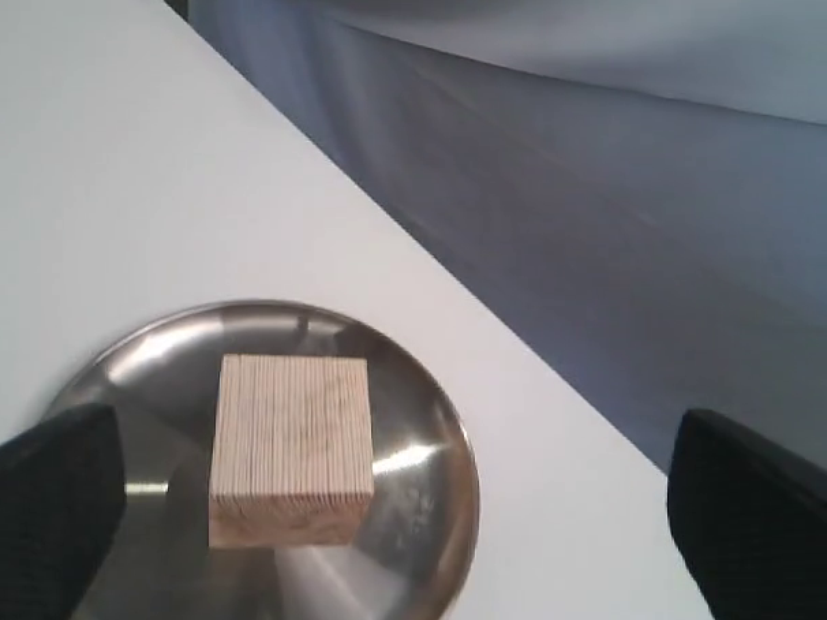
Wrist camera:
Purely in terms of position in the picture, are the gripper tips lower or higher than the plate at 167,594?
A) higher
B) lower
A) higher

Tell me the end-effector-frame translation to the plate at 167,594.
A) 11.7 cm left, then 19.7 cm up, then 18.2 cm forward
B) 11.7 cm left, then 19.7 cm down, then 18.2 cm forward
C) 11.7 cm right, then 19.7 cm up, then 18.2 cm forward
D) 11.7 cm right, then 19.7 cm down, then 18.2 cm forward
B) 11.7 cm left, then 19.7 cm down, then 18.2 cm forward

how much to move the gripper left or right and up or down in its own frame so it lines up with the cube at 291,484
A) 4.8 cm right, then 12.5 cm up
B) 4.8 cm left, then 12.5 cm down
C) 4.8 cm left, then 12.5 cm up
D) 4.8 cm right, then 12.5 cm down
B) 4.8 cm left, then 12.5 cm down

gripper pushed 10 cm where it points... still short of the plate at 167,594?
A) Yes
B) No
A) Yes

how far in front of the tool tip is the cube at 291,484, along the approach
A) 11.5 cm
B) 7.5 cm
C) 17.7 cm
C) 17.7 cm

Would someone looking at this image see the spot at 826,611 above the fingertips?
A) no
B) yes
A) no

